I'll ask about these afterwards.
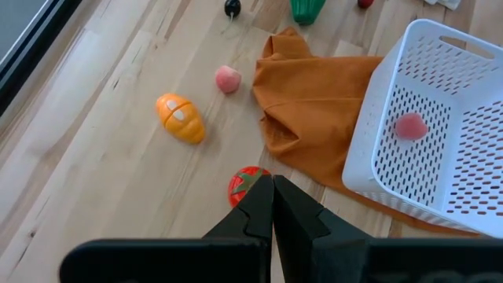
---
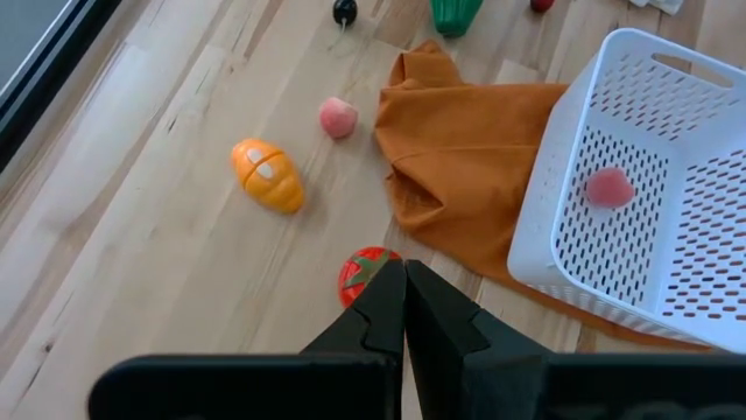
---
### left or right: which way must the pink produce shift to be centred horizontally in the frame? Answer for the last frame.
Left.

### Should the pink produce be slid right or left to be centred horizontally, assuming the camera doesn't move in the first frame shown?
Left.

